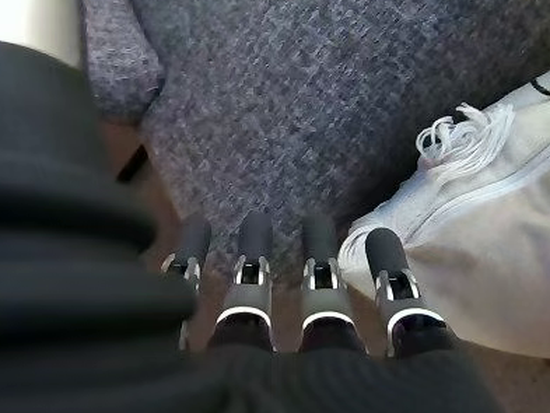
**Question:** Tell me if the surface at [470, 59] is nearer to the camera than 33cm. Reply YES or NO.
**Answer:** YES

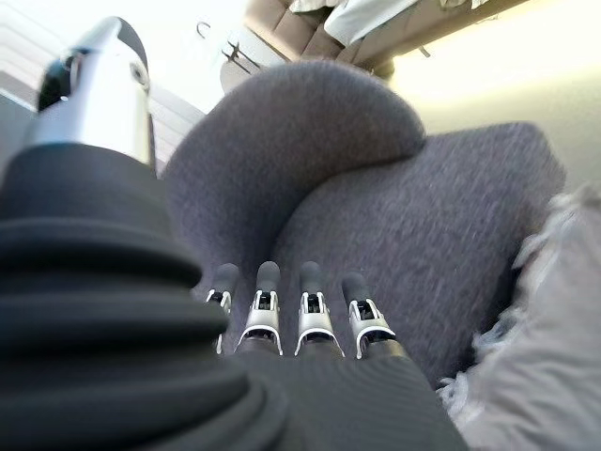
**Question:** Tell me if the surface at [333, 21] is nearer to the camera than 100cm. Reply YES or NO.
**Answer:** NO

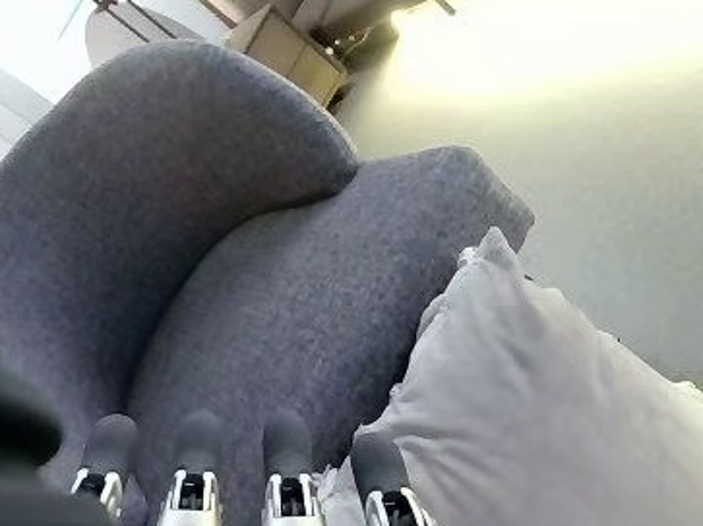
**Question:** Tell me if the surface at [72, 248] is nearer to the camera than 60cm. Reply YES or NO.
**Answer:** NO

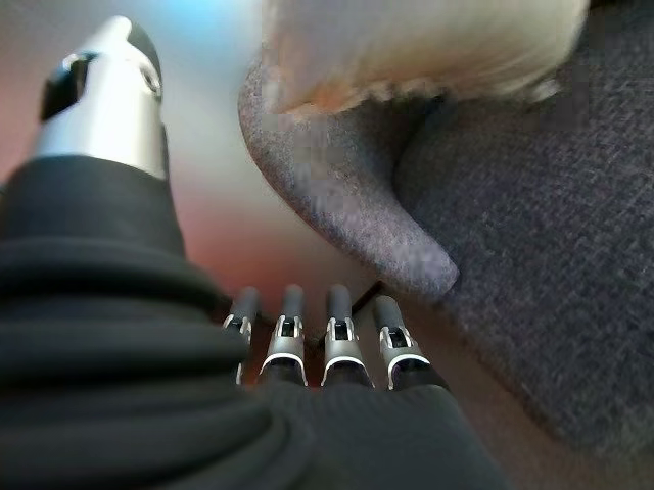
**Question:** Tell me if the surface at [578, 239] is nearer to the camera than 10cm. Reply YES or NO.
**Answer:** NO

